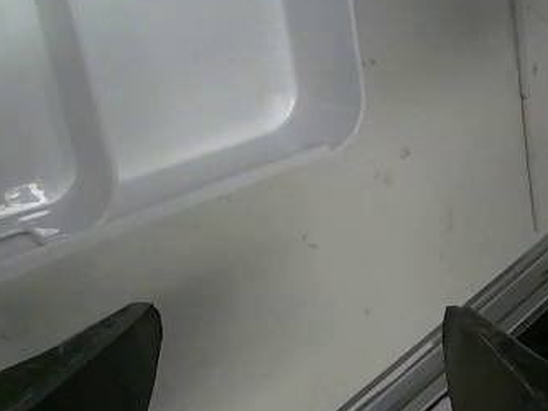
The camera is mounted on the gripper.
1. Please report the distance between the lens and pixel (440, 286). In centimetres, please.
Roughly 34.7 centimeters
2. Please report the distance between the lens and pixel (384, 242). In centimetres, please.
Roughly 31.7 centimeters
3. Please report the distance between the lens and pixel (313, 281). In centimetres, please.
Roughly 29.8 centimeters
